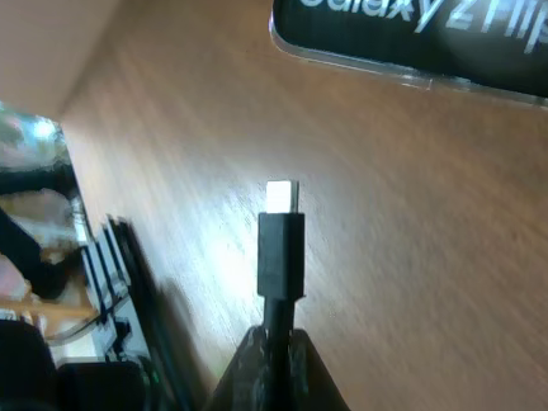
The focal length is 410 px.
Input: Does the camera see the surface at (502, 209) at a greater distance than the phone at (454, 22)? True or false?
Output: True.
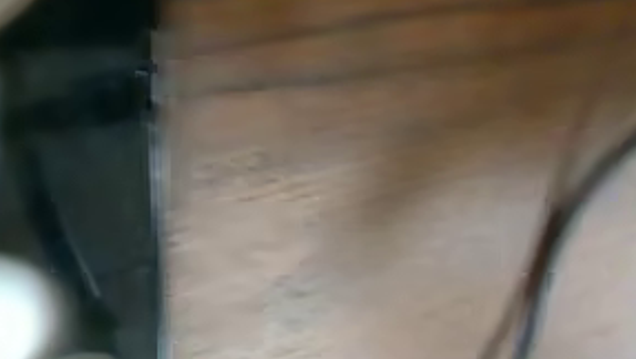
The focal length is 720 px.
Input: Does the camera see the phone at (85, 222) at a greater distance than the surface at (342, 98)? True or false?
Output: False.
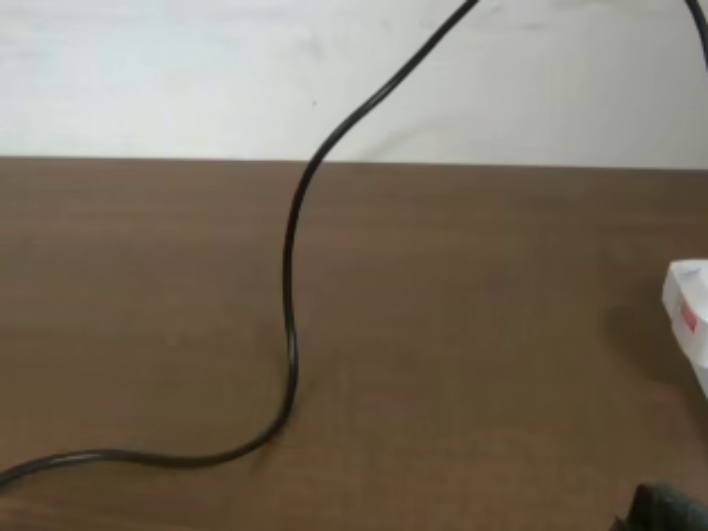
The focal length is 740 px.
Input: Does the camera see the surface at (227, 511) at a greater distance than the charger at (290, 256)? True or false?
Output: False.
